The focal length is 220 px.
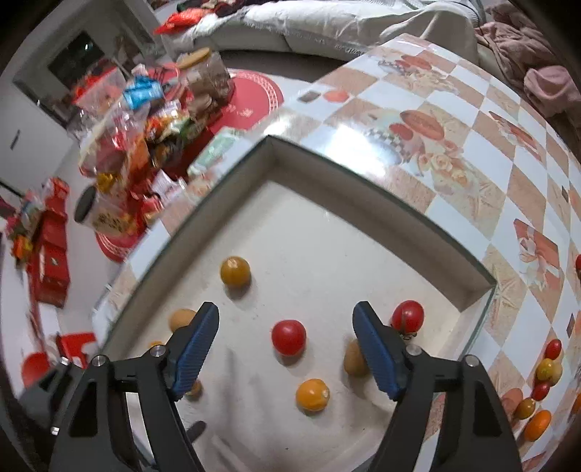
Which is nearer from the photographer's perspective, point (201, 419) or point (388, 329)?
point (388, 329)

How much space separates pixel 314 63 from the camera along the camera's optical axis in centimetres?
107.0

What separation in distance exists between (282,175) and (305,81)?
4.031 ft

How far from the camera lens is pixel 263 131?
219 millimetres

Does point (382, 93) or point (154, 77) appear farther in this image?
point (154, 77)

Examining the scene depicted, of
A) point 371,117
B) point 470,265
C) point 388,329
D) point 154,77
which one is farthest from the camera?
point 154,77

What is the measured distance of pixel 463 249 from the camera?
0.110 metres

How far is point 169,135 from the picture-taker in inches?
17.41

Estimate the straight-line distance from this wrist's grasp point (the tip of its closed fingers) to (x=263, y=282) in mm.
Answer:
40

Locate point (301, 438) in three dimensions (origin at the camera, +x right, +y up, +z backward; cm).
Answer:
(1.2, -14.0, -11.9)

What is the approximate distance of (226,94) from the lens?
0.544 metres

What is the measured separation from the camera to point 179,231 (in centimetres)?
15.9

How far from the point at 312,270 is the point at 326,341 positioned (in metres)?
0.052

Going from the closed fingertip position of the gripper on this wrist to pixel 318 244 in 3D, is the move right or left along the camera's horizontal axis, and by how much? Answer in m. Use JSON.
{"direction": "right", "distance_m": 0.023}

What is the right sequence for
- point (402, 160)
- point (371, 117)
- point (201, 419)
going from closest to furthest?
point (201, 419) → point (402, 160) → point (371, 117)

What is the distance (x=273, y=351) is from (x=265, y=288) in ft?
0.152

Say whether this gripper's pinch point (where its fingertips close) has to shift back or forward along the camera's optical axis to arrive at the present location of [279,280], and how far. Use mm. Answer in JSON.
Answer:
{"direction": "forward", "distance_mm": 33}

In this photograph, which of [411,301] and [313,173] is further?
[313,173]

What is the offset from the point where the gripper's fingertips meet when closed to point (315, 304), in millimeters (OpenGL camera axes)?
(20, -3, -22)

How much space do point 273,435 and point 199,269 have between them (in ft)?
0.491

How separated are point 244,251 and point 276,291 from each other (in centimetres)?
4.2

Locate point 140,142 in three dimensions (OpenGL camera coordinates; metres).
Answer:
(-0.342, 0.249, -0.405)

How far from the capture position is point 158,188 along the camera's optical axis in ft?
1.417

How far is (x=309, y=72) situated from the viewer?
41.36 inches

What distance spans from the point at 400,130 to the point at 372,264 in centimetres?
14.4

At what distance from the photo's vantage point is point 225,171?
21.3cm

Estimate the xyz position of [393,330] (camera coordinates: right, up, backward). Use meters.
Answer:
(0.047, -0.036, -0.084)
